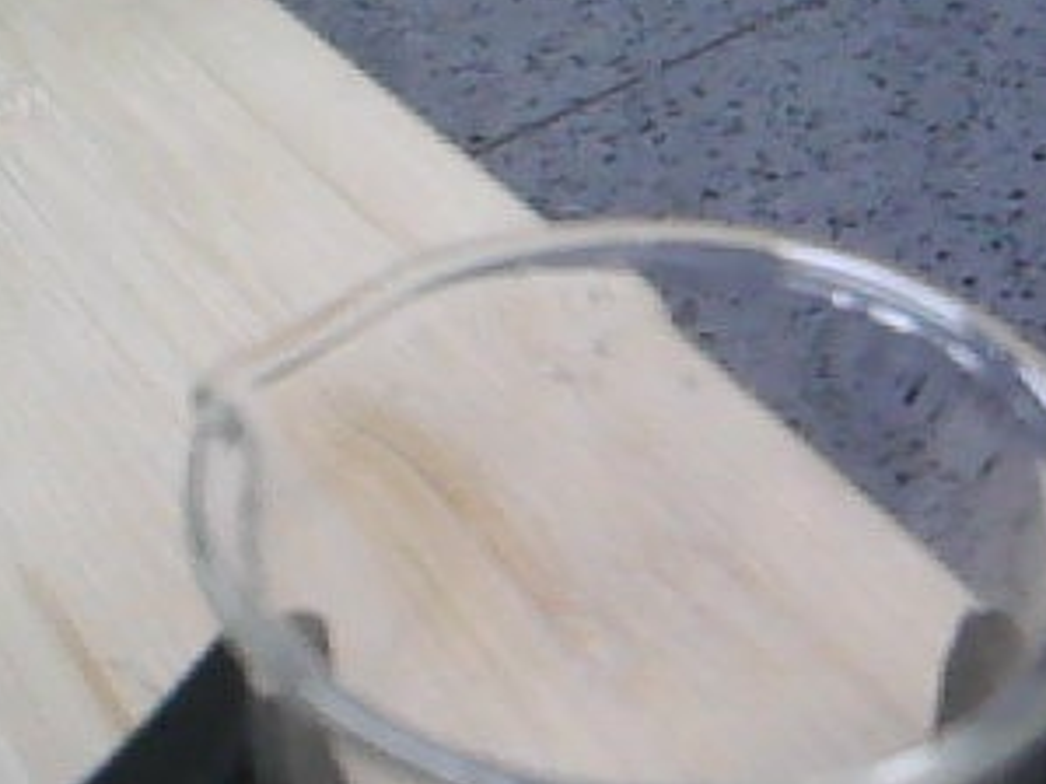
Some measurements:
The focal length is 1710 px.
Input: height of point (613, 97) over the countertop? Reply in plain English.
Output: Point (613, 97) is 0.0 centimeters above the countertop.
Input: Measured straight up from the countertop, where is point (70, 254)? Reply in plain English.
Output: Point (70, 254) is 1.7 centimeters above the countertop.
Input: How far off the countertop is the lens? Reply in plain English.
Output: The lens's height over the countertop is 14.2 centimeters.
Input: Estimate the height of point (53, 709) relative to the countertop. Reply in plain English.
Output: Measured up from the countertop, point (53, 709) is at 1.7 centimeters.
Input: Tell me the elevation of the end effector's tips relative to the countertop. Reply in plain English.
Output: The tool tip's height over the countertop is 4.4 centimeters.
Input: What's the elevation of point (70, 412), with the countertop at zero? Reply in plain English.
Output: Relative to the countertop, the height of point (70, 412) is 1.7 centimeters.
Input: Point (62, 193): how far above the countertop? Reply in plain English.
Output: Point (62, 193) is 1.7 centimeters above the countertop.
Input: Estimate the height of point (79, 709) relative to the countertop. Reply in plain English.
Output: Measured up from the countertop, point (79, 709) is at 1.7 centimeters.
